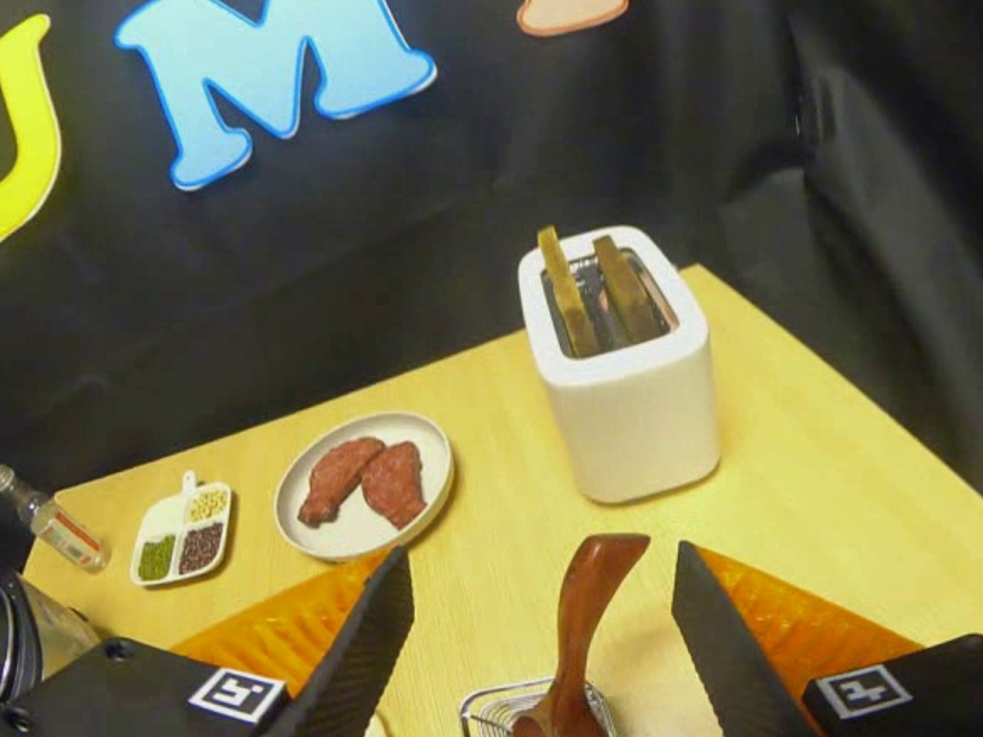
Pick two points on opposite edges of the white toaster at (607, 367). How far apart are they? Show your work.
Actual size ~ 11.1 cm
Edges: (545, 385), (711, 339)
Size in the image = sqrt((711 - 545)**2 + (385 - 339)**2) = 172 px
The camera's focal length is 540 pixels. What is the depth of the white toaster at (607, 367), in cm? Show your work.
Depth = focal length * actual size / size in the image = 540 * 11.1 / 172 = 34.8 cm
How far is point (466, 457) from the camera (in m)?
0.513
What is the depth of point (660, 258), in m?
0.419
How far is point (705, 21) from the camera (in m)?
0.621
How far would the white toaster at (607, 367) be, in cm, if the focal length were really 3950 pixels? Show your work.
Depth = focal length * actual size / size in the image = 3950 * 11.1 / 172 = 254.9 cm
